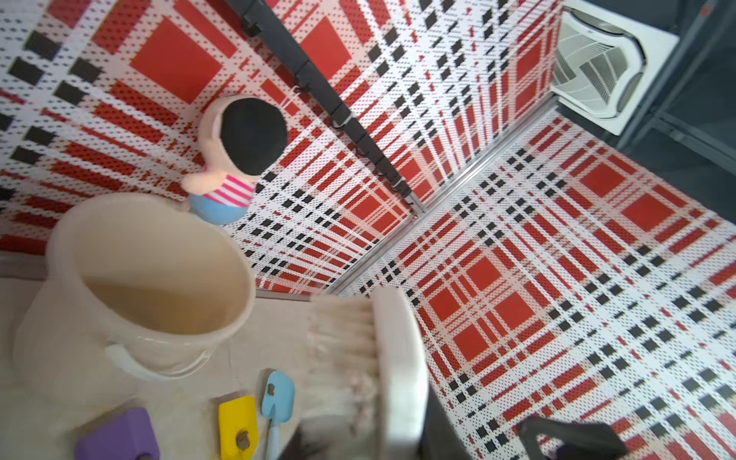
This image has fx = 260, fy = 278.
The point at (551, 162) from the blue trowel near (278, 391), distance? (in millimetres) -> 879 millimeters
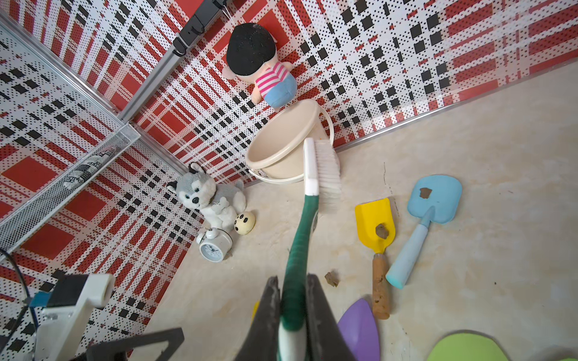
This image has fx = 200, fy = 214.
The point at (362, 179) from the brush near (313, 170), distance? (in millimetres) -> 358 millimeters
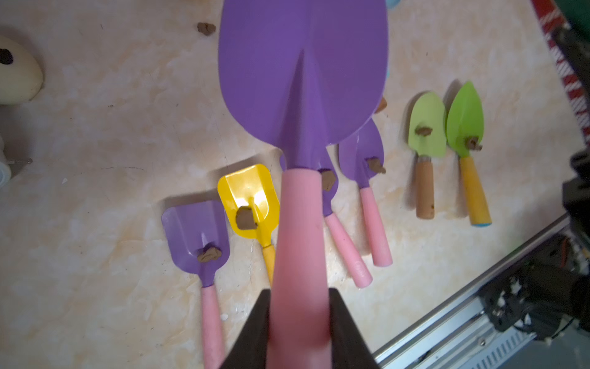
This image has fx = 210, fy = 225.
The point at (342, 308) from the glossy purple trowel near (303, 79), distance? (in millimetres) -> 87 millimeters
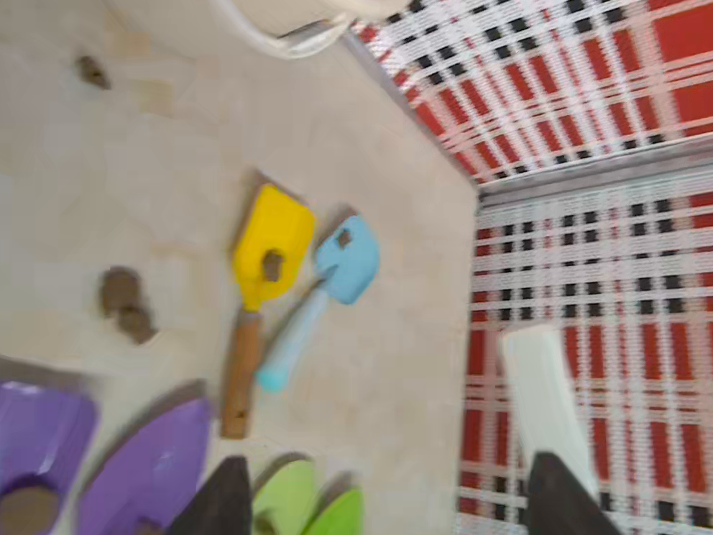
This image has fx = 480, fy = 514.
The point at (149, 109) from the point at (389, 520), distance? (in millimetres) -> 446 millimeters
